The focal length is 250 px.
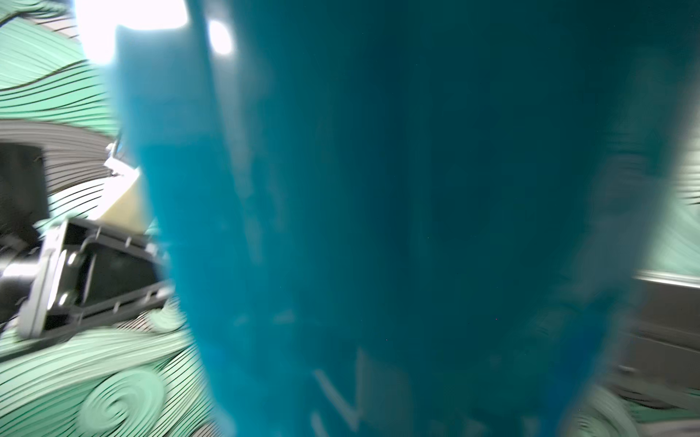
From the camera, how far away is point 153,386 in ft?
1.863

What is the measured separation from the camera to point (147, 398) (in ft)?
1.851

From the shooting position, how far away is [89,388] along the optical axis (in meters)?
0.510

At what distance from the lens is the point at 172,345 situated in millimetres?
580

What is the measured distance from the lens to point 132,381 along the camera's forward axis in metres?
0.546

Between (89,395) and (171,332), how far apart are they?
167mm

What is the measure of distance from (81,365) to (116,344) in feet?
0.196

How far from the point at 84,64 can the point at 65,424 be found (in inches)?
26.09

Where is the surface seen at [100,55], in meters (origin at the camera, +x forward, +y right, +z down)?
(0.083, -0.087, -0.051)

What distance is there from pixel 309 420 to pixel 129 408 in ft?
2.451

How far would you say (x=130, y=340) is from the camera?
1.771 feet

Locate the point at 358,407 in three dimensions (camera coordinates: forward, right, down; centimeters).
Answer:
(8.5, 0.1, 6.2)

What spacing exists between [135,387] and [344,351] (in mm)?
748

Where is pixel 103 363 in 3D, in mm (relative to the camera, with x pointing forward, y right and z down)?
(518, -534, 292)

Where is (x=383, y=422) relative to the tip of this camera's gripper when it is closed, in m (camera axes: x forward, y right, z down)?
(-0.036, 0.006, -0.004)

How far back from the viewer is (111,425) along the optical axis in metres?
0.535

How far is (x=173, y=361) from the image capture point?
584 millimetres

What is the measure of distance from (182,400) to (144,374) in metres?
0.111

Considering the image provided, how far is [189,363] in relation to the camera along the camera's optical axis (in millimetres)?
601
